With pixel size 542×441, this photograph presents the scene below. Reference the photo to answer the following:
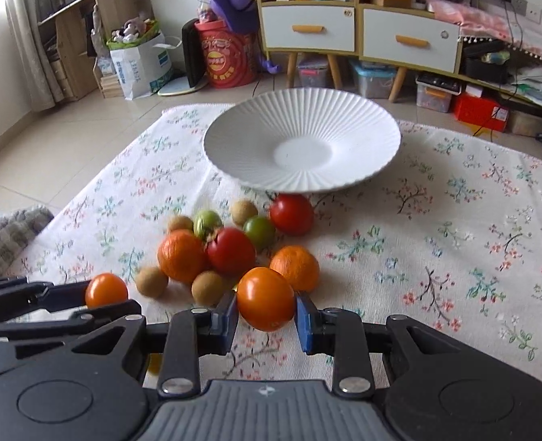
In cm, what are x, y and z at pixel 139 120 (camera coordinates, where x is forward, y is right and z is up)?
(120.2, -58.8, 45.0)

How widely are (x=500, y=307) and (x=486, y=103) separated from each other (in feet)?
3.459

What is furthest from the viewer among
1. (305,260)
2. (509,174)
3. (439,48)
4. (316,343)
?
(439,48)

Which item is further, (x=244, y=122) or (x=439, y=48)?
(x=439, y=48)

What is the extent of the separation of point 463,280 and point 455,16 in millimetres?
1008

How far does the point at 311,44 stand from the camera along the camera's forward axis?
0.984 meters

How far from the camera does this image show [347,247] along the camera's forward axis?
236mm

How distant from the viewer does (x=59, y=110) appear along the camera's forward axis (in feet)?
5.243

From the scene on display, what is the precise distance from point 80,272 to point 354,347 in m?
0.276

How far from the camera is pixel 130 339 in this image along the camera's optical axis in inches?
2.84

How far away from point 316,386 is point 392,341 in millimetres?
37

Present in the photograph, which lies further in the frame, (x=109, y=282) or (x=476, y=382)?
(x=109, y=282)

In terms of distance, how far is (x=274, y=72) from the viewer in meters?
1.124

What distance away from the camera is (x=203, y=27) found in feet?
3.570

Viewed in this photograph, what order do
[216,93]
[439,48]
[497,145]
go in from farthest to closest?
[216,93]
[439,48]
[497,145]

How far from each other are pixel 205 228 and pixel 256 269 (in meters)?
0.113

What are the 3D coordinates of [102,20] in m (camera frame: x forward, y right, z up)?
(1.126, -0.871, 1.058)

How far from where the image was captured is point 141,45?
1.174 m

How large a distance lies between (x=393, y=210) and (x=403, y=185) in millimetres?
40

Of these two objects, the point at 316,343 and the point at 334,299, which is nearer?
the point at 316,343

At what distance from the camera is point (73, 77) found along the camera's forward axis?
1.545m

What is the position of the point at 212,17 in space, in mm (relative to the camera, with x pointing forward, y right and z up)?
(1102, -256, 909)

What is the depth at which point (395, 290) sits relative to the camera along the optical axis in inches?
8.06
